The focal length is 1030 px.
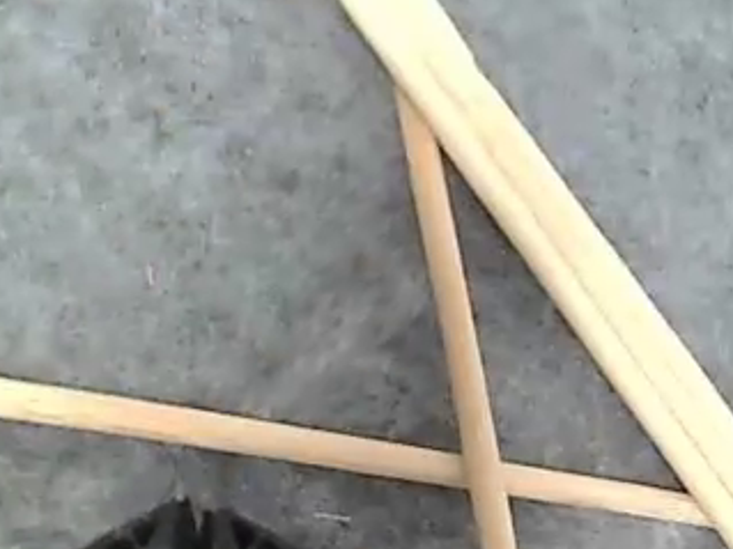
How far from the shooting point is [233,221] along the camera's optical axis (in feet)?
0.557

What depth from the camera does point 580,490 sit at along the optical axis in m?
0.185

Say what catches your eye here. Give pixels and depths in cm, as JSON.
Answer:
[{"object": "single chopstick", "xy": [97, 416], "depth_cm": 14.9}]

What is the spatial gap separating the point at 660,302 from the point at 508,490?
54 mm

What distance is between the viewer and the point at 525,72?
20.6 centimetres

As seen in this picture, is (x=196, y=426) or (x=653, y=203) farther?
(x=653, y=203)

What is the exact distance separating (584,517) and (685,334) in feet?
0.148

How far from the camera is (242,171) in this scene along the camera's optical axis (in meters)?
0.173

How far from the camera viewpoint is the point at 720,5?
23.7cm

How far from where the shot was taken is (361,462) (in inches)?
6.55

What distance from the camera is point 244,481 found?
0.519ft

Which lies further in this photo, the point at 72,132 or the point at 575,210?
the point at 575,210

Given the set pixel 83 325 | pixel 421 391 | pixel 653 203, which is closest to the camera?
pixel 83 325

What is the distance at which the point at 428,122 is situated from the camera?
0.613 ft

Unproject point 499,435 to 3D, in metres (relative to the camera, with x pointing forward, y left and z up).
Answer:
(0.183, -0.023, -0.028)

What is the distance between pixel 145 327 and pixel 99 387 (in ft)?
0.040

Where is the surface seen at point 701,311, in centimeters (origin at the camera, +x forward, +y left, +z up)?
(21.2, -6.6, -0.8)

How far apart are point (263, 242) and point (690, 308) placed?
0.090 m
